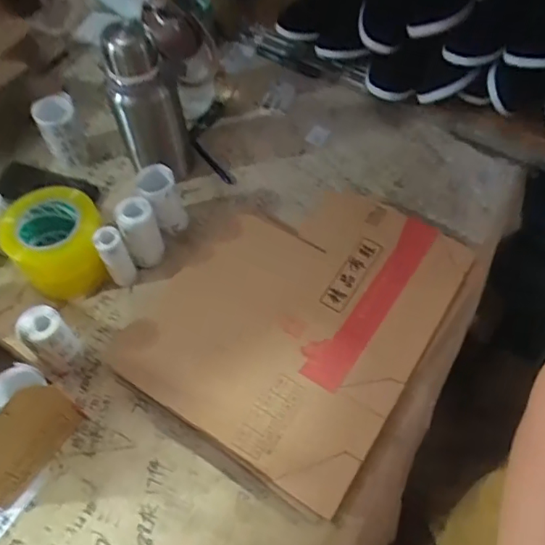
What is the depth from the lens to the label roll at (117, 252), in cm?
71.4
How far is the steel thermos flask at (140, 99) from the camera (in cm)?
76.7
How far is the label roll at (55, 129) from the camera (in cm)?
84.7
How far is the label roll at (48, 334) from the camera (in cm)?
64.5
